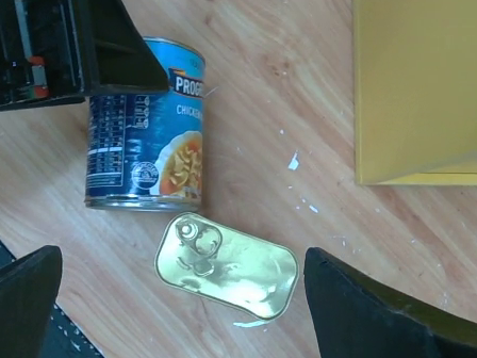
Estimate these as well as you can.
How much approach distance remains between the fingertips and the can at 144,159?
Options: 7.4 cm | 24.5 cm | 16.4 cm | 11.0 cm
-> 11.0 cm
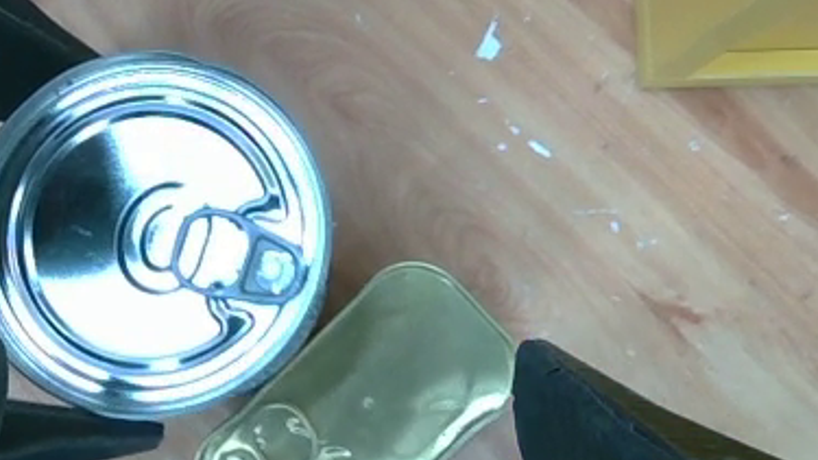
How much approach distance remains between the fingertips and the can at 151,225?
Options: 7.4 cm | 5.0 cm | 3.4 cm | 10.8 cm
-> 5.0 cm
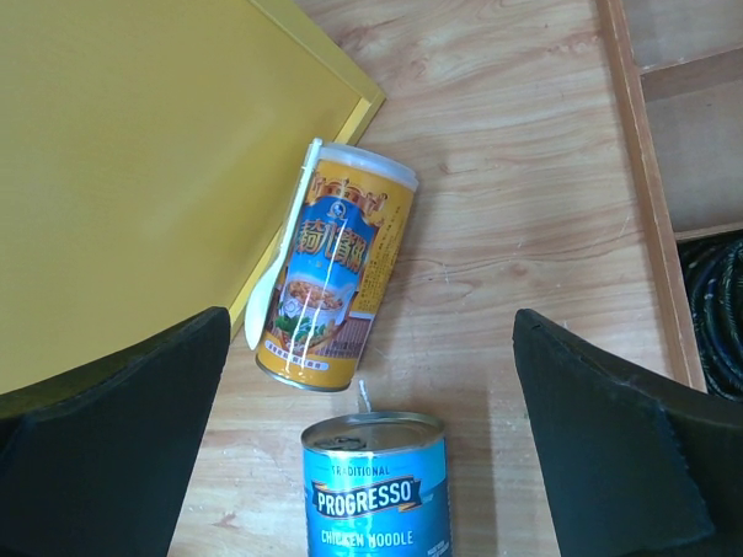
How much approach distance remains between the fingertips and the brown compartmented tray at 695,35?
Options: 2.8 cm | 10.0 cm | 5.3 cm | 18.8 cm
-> 18.8 cm
